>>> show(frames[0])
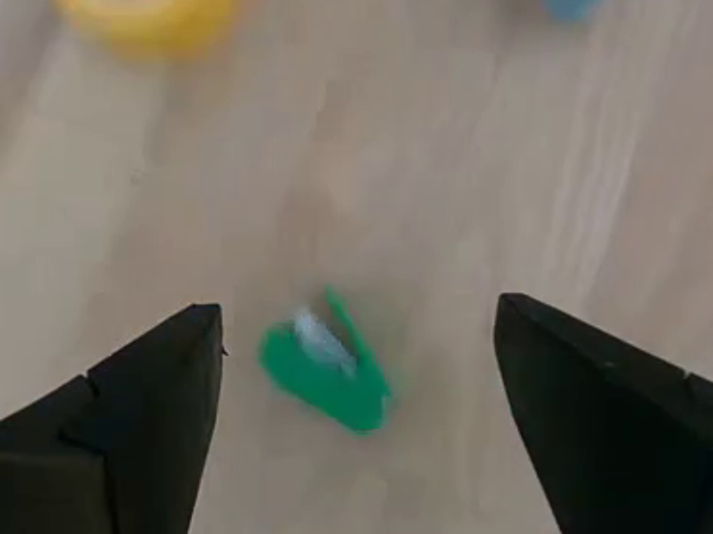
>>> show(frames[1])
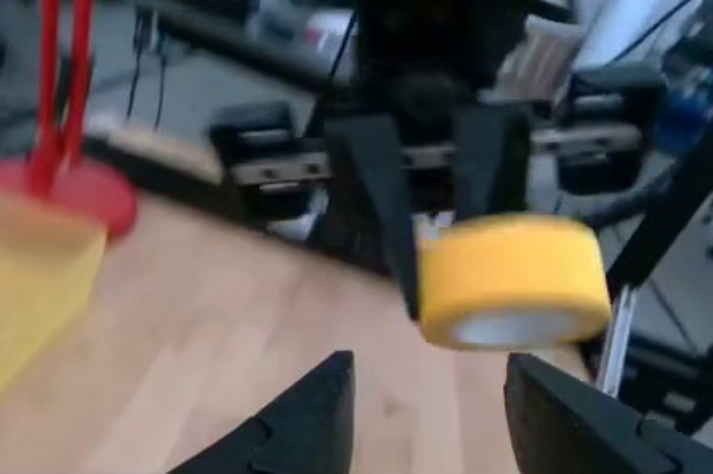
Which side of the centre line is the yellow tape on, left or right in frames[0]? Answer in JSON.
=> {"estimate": "left"}
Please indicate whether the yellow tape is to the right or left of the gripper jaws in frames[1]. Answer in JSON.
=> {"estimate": "right"}
